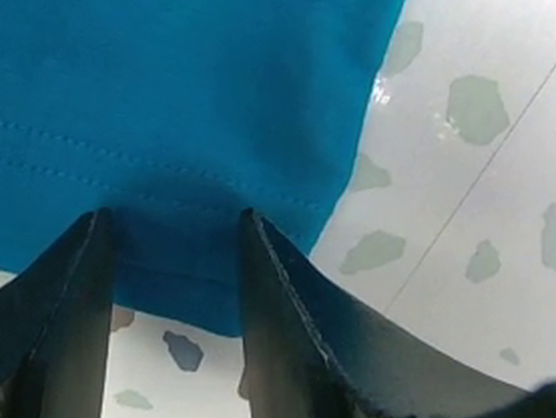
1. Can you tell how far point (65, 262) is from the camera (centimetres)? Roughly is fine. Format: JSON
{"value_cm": 11}
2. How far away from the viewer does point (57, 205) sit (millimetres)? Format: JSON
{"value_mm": 148}
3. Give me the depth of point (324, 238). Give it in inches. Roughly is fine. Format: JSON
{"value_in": 7}
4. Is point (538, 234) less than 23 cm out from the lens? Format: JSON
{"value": true}
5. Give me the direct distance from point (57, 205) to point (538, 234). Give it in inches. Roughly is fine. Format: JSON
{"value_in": 4}
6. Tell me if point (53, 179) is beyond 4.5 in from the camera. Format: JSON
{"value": true}
